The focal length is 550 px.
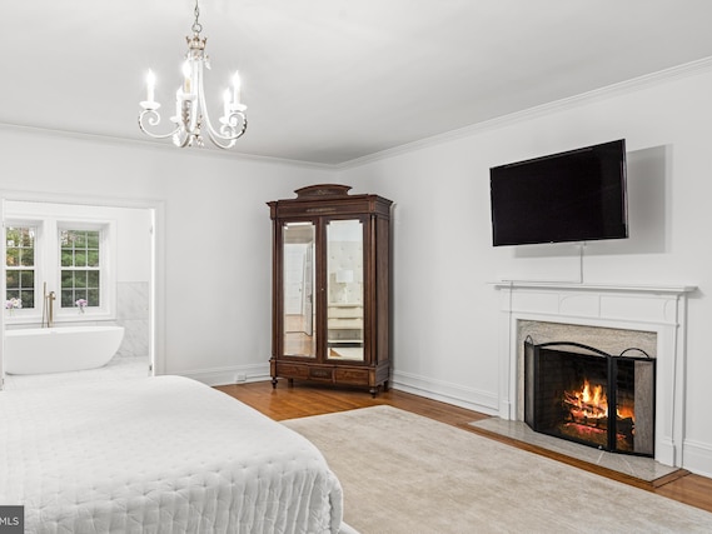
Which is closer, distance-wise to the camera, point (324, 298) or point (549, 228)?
point (549, 228)

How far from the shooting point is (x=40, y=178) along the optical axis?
489 cm

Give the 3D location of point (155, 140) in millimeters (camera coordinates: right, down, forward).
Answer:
(-1975, -1246, 5395)

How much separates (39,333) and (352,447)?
4771mm

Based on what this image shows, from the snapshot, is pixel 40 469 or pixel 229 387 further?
pixel 229 387

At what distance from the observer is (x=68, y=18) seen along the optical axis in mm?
2745

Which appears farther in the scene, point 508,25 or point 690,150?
point 690,150

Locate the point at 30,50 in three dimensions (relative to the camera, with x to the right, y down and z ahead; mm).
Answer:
(-1886, -1255, 3148)

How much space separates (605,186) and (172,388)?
9.64ft

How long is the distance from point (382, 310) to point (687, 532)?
3.34 metres

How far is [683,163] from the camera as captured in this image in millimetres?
3525

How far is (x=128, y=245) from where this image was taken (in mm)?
7822

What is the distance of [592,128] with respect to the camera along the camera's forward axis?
405 cm

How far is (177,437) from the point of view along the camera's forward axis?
2.03 meters

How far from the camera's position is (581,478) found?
3.25m

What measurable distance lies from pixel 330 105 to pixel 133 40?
5.35 feet

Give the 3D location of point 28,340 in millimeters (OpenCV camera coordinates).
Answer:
(-3897, 878, 6453)

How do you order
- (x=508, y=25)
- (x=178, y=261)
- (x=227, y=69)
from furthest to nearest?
(x=178, y=261), (x=227, y=69), (x=508, y=25)

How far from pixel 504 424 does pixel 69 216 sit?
241 inches

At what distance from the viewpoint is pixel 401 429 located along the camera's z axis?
4205 millimetres

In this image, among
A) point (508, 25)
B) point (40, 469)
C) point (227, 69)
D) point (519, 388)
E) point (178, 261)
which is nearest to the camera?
point (40, 469)

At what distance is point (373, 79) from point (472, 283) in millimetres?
2100

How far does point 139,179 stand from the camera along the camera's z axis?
540 cm
